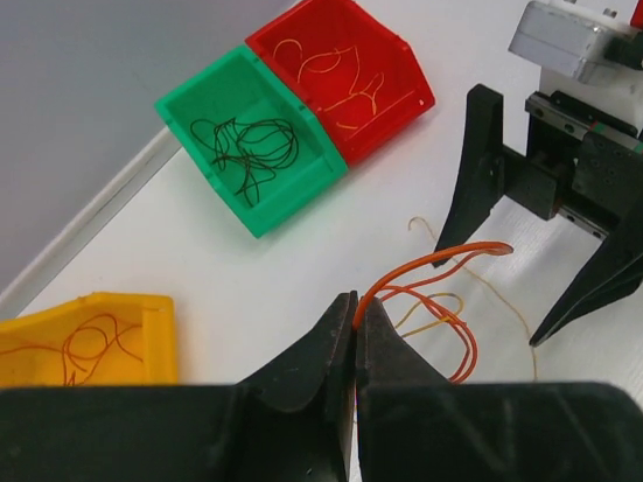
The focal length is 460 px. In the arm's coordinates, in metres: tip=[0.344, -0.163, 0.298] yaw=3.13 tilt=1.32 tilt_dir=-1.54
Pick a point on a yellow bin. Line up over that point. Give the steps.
Yellow bin: pixel (102, 339)
Going straight down, the gripper lands at: (426, 400)
Offset right in the picture: about -0.327 m
Offset up in the picture: about 0.064 m
Picture right, in the arm's axes = (cos(yaw), sin(yaw)) = (cos(3.13), sin(3.13)) = (-1.000, 0.012)
Picture up, in the arm's axes = (-sin(yaw), cos(yaw)) = (-0.012, -1.000)
Move = offset right * picture right + offset up * picture up = -0.327 * (-1.000, 0.012) + 0.064 * (-0.012, -1.000) = (0.326, -0.068) m
New position = tip + move = (0.344, -0.163) + (0.326, -0.068) = (0.670, -0.231) m
Length of the move = sqrt(0.326^2 + (-0.068)^2) = 0.333 m
Already lined up (within 0.02 m)? 0.333 >= 0.02, so no
